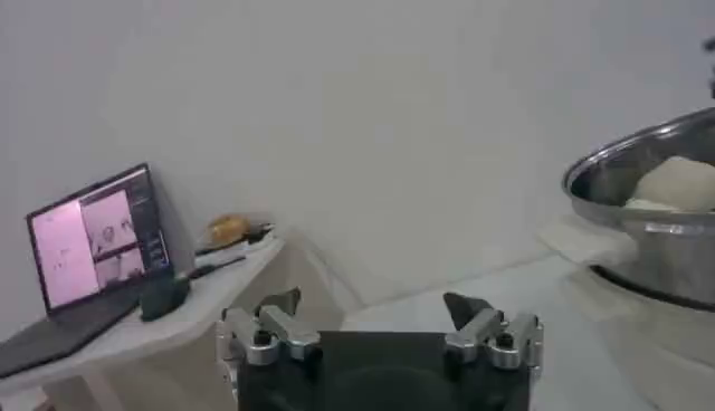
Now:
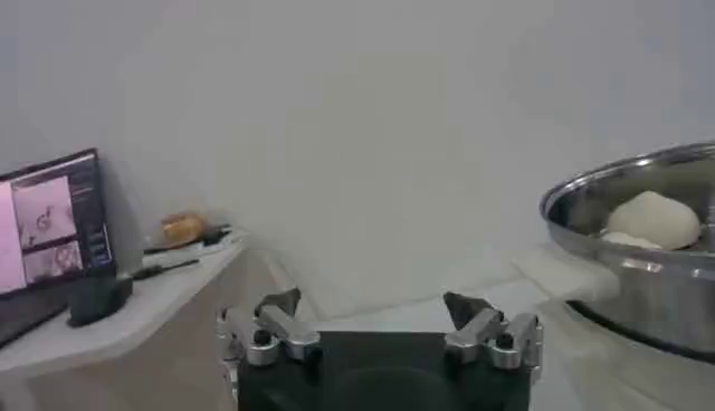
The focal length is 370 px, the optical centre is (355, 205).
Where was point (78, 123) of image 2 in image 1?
[130, 141]
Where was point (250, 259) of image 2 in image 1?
[292, 254]
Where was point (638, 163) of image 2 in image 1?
[661, 131]
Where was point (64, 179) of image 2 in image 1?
[122, 193]
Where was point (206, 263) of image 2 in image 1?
[251, 259]
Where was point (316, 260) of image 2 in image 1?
[353, 250]
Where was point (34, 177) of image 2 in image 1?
[97, 193]
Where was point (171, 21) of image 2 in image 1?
[202, 39]
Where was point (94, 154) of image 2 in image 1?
[146, 168]
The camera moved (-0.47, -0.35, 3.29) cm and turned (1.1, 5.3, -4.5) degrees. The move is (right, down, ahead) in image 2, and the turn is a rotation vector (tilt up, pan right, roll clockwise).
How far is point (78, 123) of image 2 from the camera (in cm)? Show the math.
In image 1: (130, 141)
Lens distortion: small
Without the rotation = (130, 141) rotated by (-1.1, -5.3, 4.5) degrees = (87, 125)
Parallax in x = 87 - 78 = 9 px, too small to triangulate
Estimated depth: about 73.2 cm
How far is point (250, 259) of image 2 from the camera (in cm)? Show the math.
In image 1: (292, 254)
Lens distortion: small
Without the rotation = (292, 254) rotated by (-1.1, -5.3, 4.5) degrees = (252, 256)
Parallax in y = 256 - 259 = -3 px, too small to triangulate
Estimated depth: about 74.6 cm
